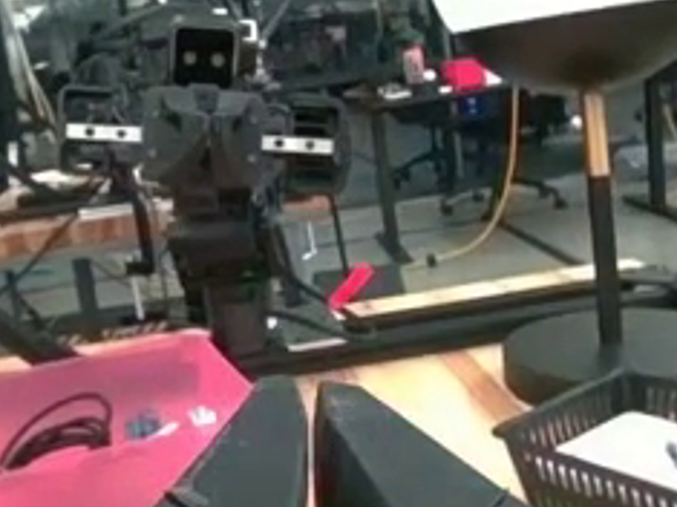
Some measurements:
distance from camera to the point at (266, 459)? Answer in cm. About 8.2 cm from the camera.
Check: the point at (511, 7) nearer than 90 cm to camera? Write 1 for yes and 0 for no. 1
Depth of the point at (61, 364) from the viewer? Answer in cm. That's 66.2 cm.
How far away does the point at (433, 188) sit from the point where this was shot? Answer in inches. Around 193.5 in.
